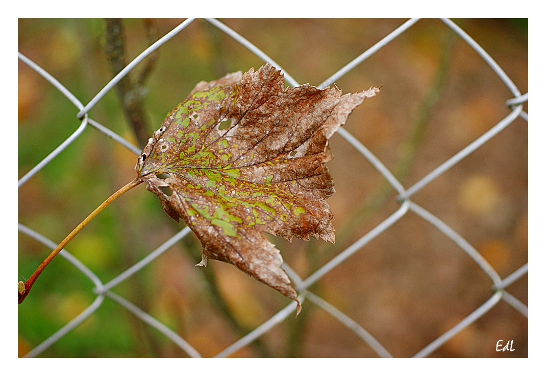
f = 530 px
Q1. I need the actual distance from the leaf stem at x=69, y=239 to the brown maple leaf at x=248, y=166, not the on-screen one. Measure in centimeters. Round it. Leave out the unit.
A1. 7

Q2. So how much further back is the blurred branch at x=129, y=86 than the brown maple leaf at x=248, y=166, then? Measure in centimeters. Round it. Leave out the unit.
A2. 4

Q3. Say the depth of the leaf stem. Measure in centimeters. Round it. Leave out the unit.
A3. 18

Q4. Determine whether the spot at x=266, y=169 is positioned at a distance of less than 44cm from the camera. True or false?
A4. True.

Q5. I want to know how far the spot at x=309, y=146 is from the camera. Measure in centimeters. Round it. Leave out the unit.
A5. 19

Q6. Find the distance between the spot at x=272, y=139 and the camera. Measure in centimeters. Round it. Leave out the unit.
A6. 20

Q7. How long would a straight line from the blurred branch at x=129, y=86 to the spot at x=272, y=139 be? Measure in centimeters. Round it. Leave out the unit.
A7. 8

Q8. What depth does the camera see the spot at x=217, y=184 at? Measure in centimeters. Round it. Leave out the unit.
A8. 19

